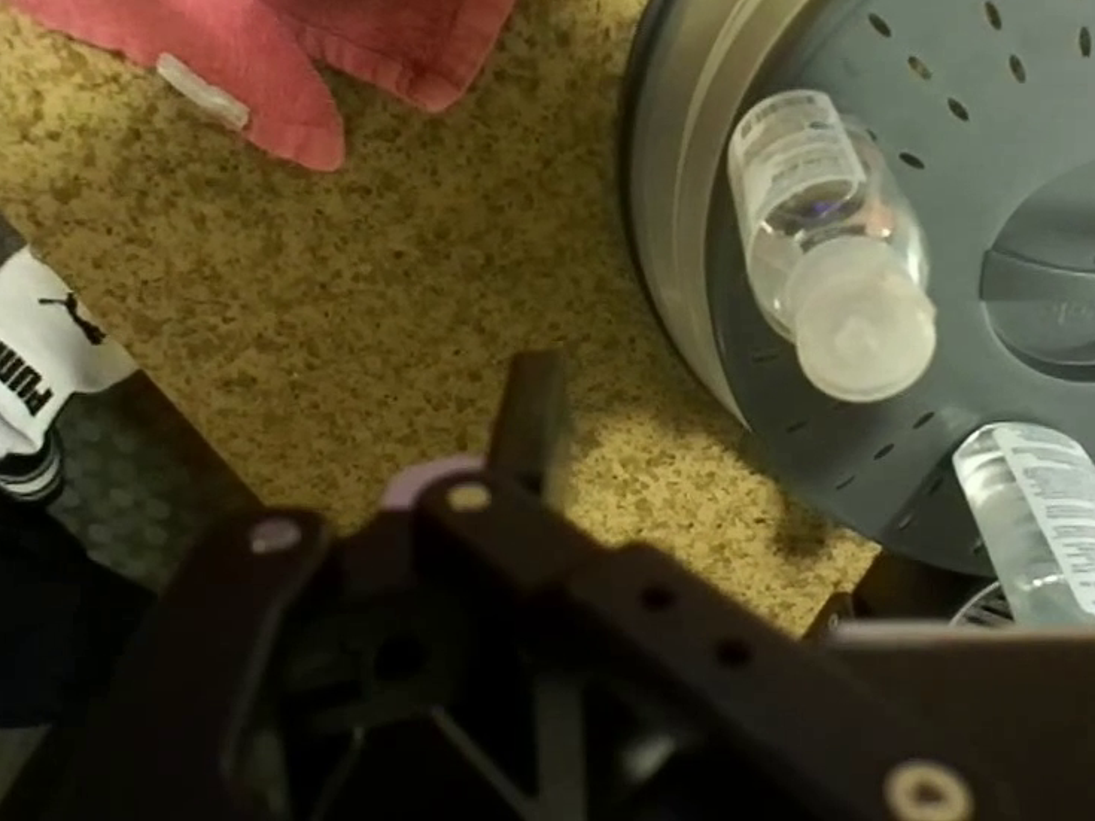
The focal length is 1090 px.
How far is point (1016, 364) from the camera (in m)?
0.298
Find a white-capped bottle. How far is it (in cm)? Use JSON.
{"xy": [827, 221], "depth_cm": 20.3}
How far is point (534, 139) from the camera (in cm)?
35.6
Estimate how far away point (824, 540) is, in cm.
42.8
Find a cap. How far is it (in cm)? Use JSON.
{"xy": [860, 306], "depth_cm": 18.6}
